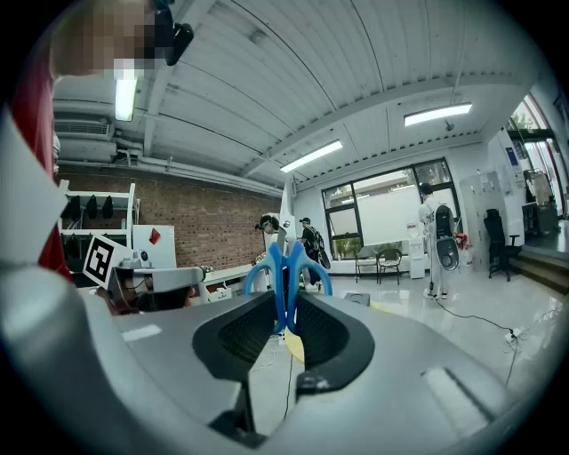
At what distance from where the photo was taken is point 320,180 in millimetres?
3677

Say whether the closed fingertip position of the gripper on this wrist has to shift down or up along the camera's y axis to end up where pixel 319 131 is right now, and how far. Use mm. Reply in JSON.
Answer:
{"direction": "up", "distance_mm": 1425}

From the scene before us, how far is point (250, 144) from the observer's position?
6.856 feet

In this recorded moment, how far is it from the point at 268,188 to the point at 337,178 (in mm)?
2032

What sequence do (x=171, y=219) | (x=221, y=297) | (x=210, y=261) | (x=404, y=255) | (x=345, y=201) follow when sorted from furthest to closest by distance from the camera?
(x=345, y=201) → (x=404, y=255) → (x=210, y=261) → (x=171, y=219) → (x=221, y=297)

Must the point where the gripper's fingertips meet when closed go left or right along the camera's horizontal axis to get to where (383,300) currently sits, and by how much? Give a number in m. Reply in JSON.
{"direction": "right", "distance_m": 1.565}

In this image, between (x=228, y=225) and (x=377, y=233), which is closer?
(x=228, y=225)

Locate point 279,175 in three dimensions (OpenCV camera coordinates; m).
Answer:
(-0.181, -1.289, 3.424)

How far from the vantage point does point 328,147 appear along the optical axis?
1878mm

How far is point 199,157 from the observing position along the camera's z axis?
2119 mm

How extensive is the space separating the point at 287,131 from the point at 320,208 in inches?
99.02

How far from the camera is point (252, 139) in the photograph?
6.530 feet

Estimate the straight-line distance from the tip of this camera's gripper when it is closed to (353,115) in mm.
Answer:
2152

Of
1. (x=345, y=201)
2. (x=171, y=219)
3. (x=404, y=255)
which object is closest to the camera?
(x=171, y=219)

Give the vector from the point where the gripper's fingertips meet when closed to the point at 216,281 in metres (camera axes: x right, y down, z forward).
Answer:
(-1.024, 0.796, 1.636)

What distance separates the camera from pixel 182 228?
1968 millimetres

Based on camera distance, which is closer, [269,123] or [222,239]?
[269,123]

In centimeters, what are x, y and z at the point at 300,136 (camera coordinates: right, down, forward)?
(22.8, -137.7, 187.0)

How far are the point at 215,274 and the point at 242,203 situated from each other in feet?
5.53

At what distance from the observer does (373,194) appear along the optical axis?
309.3cm

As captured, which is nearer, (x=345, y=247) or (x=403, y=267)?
(x=403, y=267)

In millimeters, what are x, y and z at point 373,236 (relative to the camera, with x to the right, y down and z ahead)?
(2287, 342, 3114)

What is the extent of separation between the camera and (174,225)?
1869 mm

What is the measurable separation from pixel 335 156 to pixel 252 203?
89.81 inches

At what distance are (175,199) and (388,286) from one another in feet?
13.99

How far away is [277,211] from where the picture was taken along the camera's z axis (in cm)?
397.0

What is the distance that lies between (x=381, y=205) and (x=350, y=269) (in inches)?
72.71
